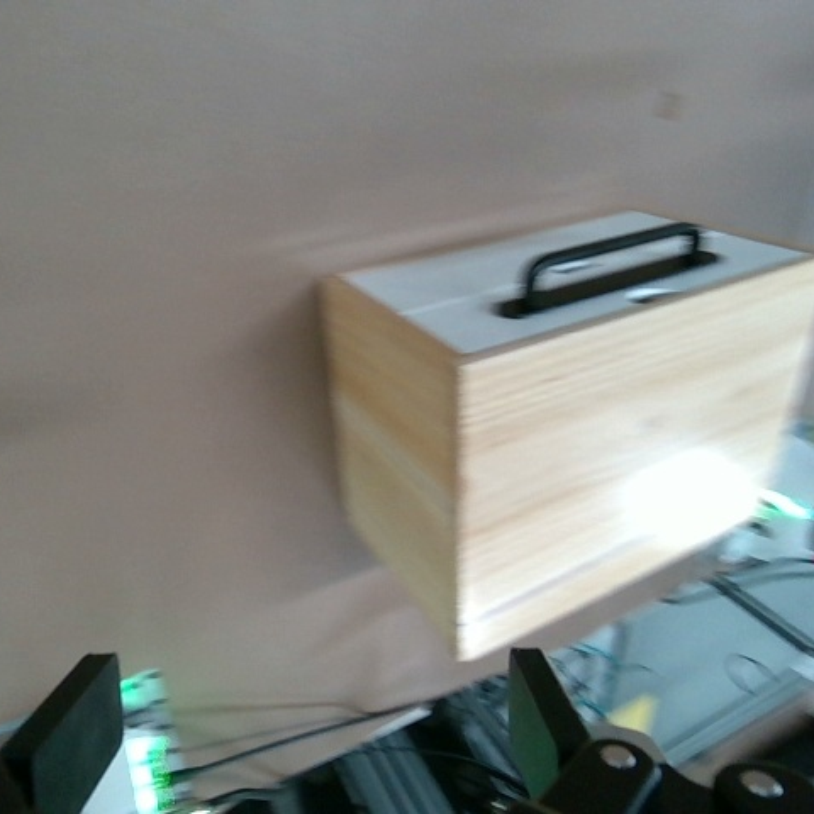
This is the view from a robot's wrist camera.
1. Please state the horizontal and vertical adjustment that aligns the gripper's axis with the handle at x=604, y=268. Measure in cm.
Right: 19.3 centimeters, up: 14.2 centimeters.
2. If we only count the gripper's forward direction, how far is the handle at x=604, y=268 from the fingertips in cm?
34.1 centimeters.
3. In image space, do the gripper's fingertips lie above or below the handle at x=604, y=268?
Below.
